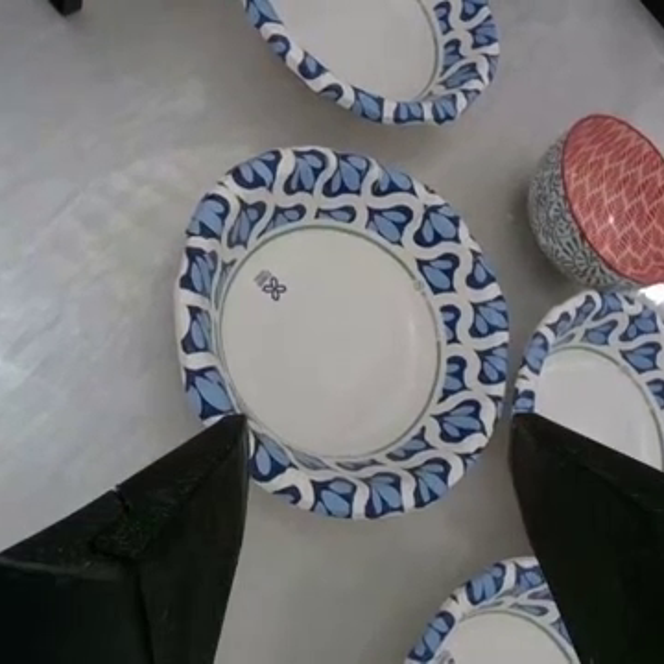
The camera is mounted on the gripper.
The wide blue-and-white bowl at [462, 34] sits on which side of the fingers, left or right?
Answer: right
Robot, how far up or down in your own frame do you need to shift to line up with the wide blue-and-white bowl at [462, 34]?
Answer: 11.2 centimetres up
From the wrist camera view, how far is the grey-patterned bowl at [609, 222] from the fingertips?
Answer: 33.2 centimetres
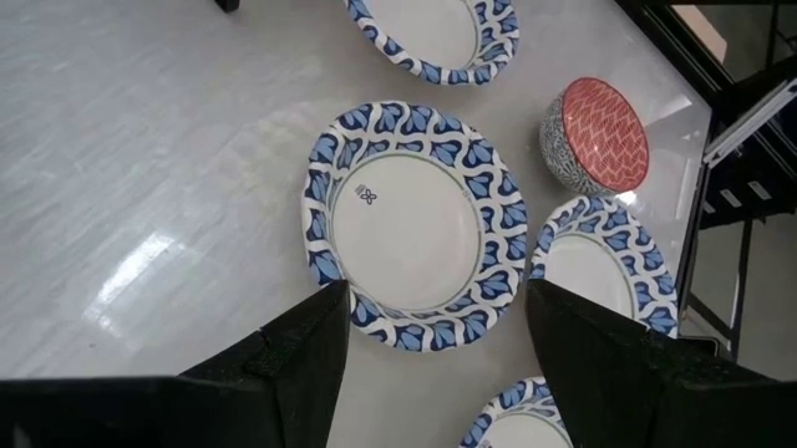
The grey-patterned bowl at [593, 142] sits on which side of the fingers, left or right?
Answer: right
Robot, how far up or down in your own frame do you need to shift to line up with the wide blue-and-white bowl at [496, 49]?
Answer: 8.6 centimetres up
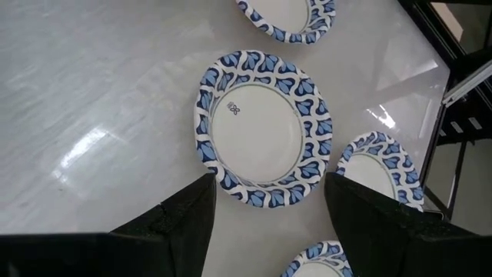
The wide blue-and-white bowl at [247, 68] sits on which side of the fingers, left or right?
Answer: left
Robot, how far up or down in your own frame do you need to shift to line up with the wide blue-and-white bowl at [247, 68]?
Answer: 3.6 centimetres up
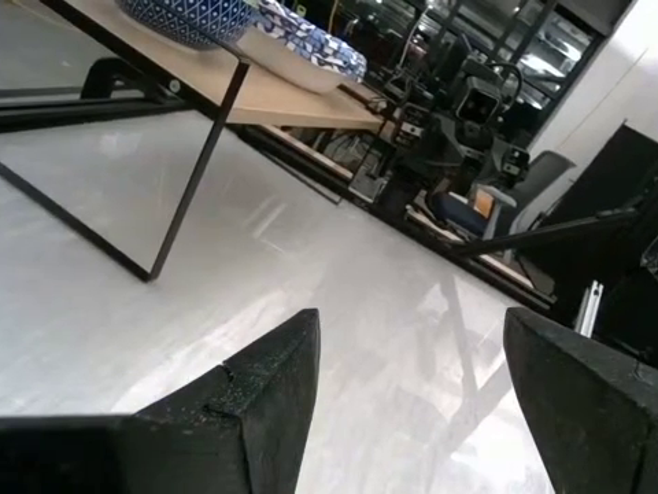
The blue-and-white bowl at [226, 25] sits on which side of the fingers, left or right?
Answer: left
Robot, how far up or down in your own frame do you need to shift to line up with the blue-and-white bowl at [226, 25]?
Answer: 10.4 centimetres up
